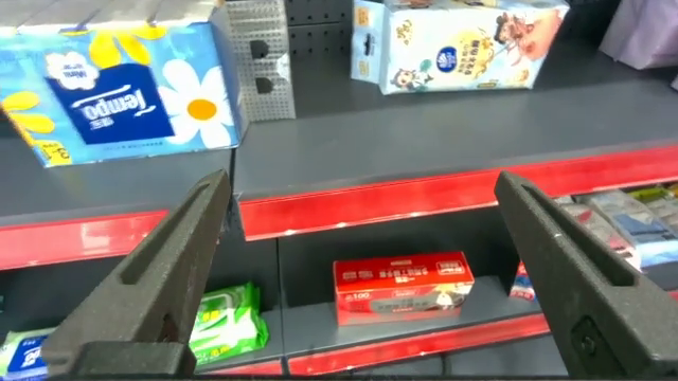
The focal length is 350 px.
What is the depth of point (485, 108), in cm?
43.5
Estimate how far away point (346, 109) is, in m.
0.442
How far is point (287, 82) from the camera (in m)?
0.390
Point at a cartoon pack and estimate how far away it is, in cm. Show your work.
Location: (460, 44)
Edges: (353, 47), (549, 47)
Size in the image = 549 - 353 = 196 px
Actual size: about 24.5 cm
Distance from the camera = focal length * actual size / size in the image = 350 * 24.5 / 196 = 43.8 cm
